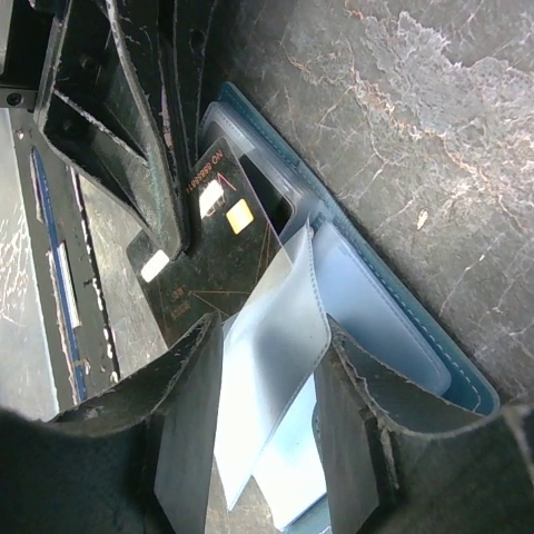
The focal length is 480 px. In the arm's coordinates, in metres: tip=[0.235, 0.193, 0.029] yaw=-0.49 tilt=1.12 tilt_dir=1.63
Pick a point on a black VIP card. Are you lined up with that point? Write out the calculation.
Black VIP card: pixel (199, 284)
Where the gripper would land if lowered vertically: (303, 318)
Gap right in the image ≈ -0.049 m
Gap up in the image ≈ 0.010 m
Image right, in the arm's axes = (cos(yaw), sin(yaw)) = (cos(-0.49), sin(-0.49)) = (0.882, -0.471)
Image up, in the arm's axes = (-sin(yaw), cos(yaw)) = (0.471, 0.882)
Move = gap right * image right + gap up * image up = -0.049 * (0.882, -0.471) + 0.010 * (0.471, 0.882) = (-0.039, 0.032) m
New position = tip + move = (0.235, 0.193) + (-0.039, 0.032) = (0.196, 0.225) m
Length of the move = sqrt((-0.039)^2 + 0.032^2) = 0.050 m
Lined up (within 0.02 m)? 0.050 >= 0.02, so no
